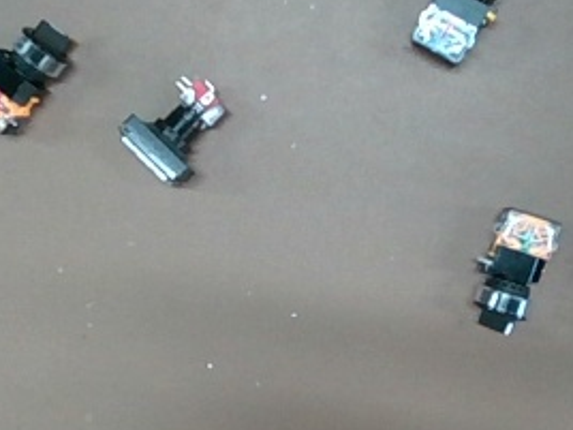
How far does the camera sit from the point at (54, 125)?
About 562 millimetres.
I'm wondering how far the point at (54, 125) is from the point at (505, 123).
About 299 millimetres.
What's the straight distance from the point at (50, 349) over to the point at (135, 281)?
About 78 millimetres.
